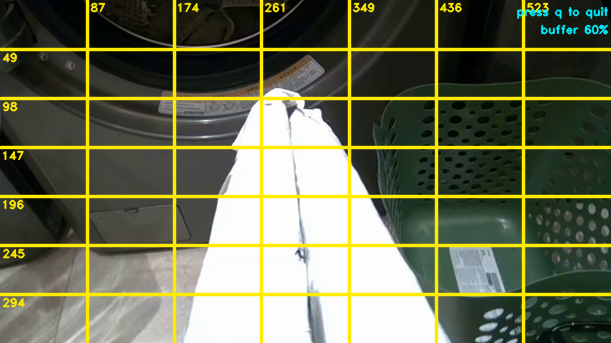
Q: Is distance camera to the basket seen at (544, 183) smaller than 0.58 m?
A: No.
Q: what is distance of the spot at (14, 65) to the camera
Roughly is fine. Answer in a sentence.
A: The depth of the spot at (14, 65) is 0.54 m.
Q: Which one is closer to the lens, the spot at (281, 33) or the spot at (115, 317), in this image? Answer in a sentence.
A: Comparing the spot at (281, 33) and the spot at (115, 317), the smaller distance from the camera belongs to the spot at (281, 33).
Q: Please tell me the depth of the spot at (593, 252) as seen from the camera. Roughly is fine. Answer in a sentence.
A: The camera sees the spot at (593, 252) at a depth of 0.74 m.
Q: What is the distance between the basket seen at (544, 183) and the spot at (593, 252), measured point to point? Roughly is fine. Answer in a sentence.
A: In the real scene, the basket seen at (544, 183) and the spot at (593, 252) are separated by 0.13 m, point to point.
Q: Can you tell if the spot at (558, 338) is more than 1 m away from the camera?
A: No.
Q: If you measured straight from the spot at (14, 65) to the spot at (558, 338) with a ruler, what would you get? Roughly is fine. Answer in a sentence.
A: The distance from the spot at (14, 65) to the spot at (558, 338) is 0.70 m.
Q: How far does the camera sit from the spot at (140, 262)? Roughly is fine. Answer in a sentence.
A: The distance between the lens and the spot at (140, 262) is 0.89 m.
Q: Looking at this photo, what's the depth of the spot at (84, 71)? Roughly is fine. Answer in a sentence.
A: In this image, the depth of the spot at (84, 71) is roughly 0.62 m.
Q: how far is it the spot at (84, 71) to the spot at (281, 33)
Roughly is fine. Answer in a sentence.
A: Measured in 3D, the distance from the spot at (84, 71) to the spot at (281, 33) is 0.28 m.
